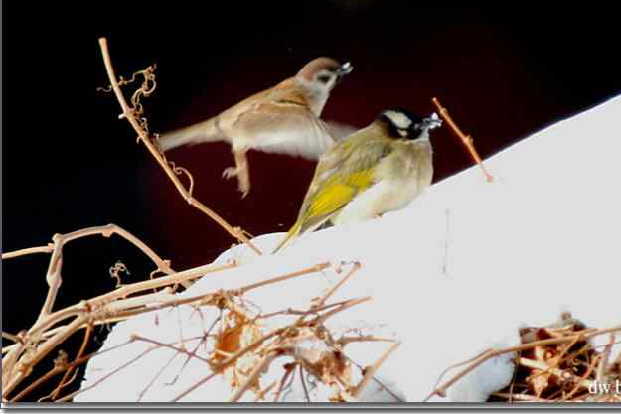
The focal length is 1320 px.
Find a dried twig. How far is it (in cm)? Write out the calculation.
Location: (155, 151)
Edge pixels: (99, 40), (258, 254)
Apparent span = √((258 − 99)² + (254 − 40)²) = 267 px
Real span ≈ 16.4 cm
Distance from the camera = focal length × real span ÷ apparent span = 1320 × 16.4 ÷ 267 = 81.1 cm
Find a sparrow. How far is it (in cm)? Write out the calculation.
Location: (273, 120)
Edge pixels: (162, 150), (351, 70)
Apparent span = √((351 − 162)² + (150 − 70)²) = 205 px
Real span ≈ 13.4 cm
Distance from the camera = focal length × real span ÷ apparent span = 1320 × 13.4 ÷ 205 = 86.3 cm
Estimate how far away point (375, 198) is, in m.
0.842
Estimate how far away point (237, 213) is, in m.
0.867
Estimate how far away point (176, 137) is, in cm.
86.8
